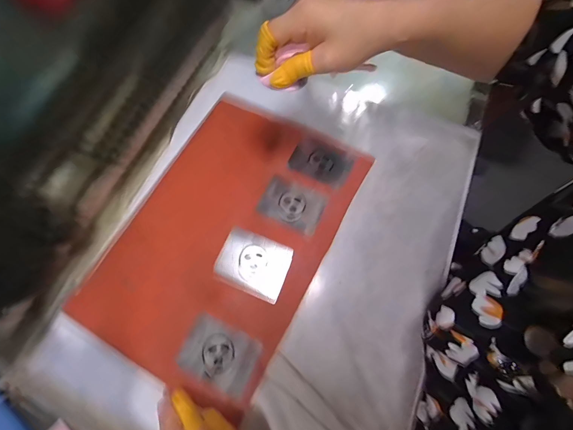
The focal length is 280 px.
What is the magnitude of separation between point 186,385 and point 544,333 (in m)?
0.33

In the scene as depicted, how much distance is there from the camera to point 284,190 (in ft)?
1.32

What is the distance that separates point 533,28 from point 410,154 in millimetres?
199

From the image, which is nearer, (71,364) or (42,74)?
(71,364)

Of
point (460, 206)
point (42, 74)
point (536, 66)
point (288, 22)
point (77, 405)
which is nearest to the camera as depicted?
point (288, 22)

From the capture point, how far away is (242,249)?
375mm

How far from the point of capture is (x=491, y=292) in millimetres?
227

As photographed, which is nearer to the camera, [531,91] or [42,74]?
[531,91]

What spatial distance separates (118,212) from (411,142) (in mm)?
454

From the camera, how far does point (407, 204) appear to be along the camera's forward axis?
15.93 inches

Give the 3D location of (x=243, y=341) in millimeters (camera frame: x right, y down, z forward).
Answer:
(-52, 151, 342)

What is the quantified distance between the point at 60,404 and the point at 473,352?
428 millimetres

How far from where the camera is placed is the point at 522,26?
25.6cm

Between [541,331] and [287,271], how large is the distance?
240 millimetres

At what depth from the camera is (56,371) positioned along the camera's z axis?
32.5 centimetres

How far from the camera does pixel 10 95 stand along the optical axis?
1.496 feet

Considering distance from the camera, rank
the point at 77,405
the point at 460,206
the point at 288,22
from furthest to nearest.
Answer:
the point at 460,206, the point at 77,405, the point at 288,22

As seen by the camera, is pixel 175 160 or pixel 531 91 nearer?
pixel 531 91

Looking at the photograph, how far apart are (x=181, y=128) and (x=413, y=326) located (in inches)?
17.10

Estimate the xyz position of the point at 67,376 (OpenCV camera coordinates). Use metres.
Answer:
(-0.259, 0.190, 0.326)

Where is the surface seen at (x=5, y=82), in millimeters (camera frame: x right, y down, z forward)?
(-479, -225, 451)

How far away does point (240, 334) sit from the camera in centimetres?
34.4

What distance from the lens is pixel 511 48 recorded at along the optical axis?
0.27 m
